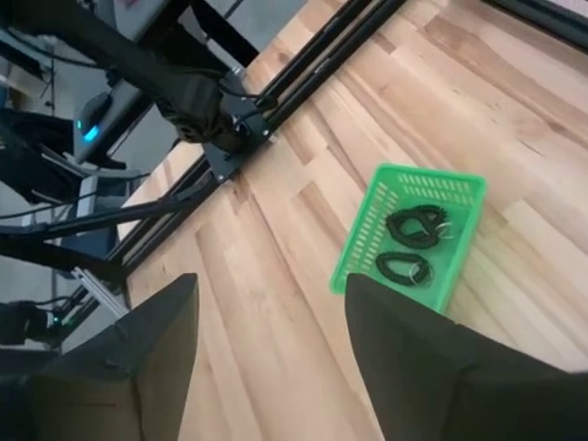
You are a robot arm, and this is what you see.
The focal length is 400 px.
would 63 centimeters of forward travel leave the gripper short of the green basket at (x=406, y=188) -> nope
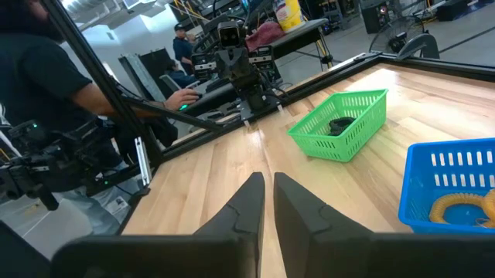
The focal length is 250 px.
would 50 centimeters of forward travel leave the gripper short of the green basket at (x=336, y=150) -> nope
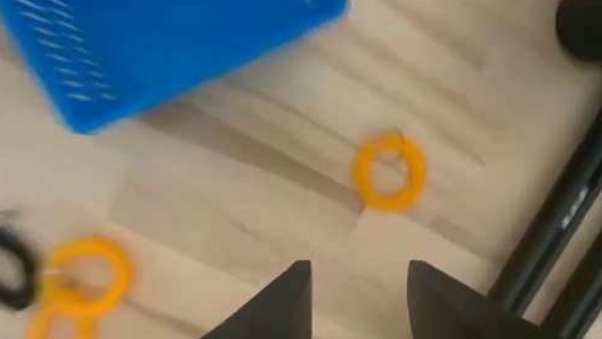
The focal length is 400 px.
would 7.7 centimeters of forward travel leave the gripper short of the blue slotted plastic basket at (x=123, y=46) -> yep
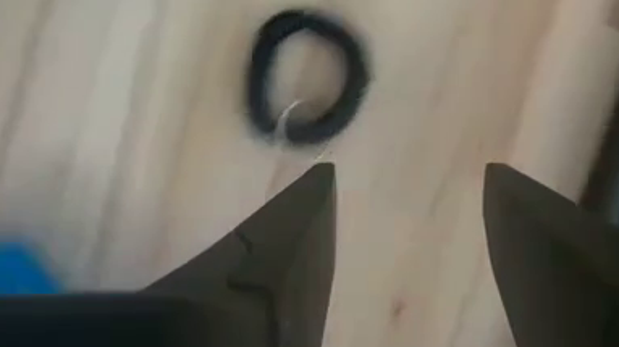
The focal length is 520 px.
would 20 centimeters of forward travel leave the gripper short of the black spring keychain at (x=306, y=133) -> nope
